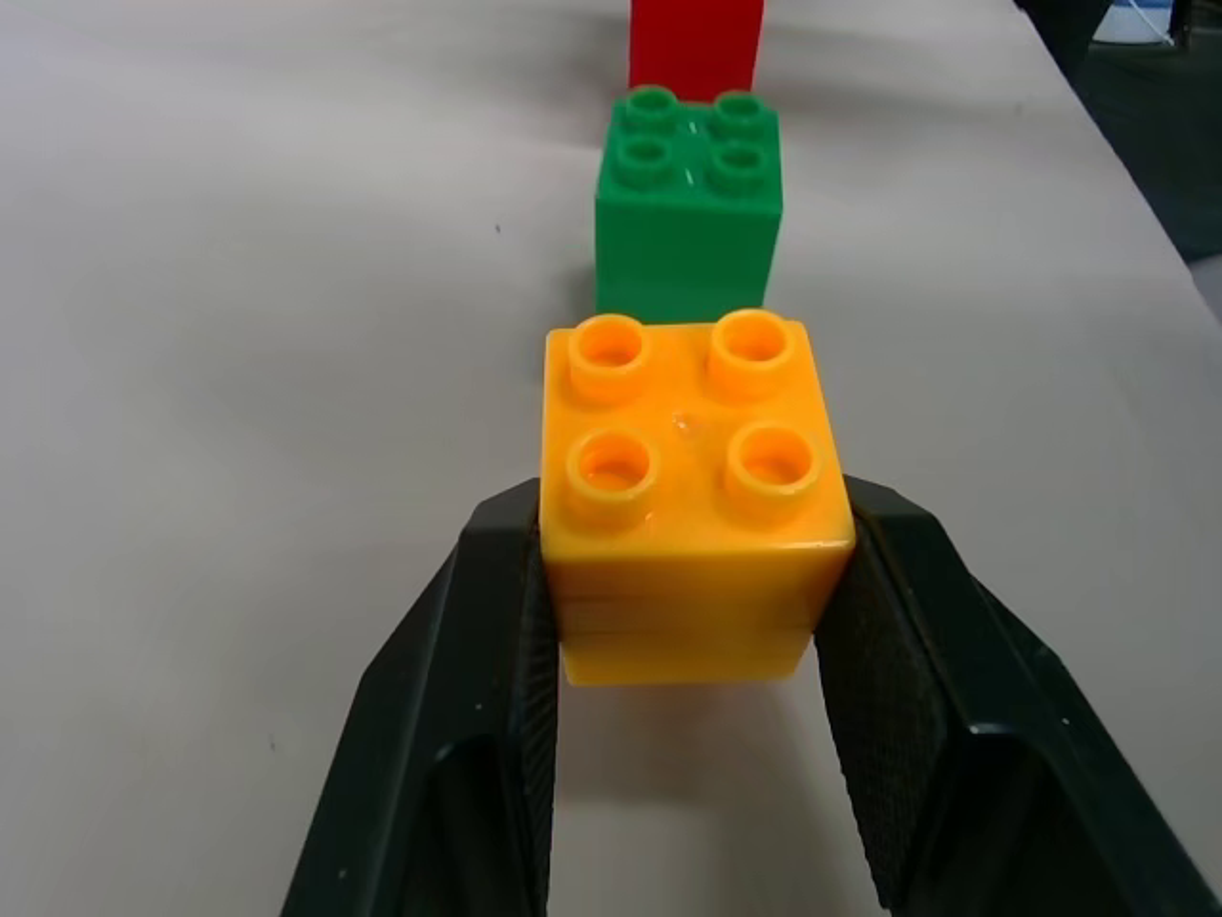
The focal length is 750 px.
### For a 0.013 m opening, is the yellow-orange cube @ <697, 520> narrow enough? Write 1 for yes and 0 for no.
0

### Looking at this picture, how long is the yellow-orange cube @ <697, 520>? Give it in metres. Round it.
0.05 m

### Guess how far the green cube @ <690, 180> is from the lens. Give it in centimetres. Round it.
13 cm

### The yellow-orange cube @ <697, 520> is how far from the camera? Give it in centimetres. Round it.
8 cm

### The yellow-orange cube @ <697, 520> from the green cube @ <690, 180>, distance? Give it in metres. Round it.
0.08 m

